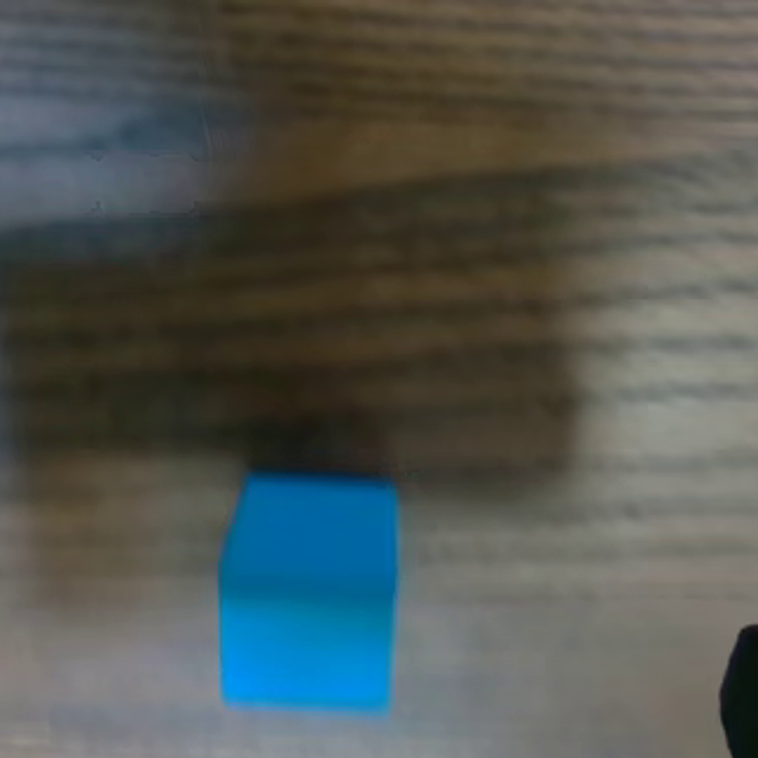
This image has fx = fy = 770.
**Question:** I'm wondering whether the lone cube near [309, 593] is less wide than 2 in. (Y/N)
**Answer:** Y

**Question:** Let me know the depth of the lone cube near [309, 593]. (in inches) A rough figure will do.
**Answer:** ~4 in

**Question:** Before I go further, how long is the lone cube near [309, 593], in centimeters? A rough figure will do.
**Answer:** ~4 cm

